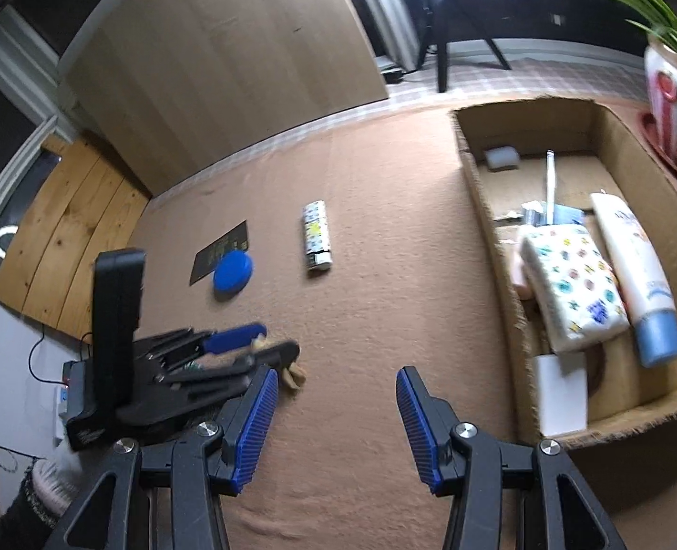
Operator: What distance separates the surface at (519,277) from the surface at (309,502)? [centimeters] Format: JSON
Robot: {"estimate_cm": 22.2}
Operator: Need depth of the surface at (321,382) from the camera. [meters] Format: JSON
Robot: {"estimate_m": 0.220}
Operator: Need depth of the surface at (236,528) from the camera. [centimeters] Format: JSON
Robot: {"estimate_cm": 17.6}
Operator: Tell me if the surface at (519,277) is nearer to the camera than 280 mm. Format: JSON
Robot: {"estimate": true}
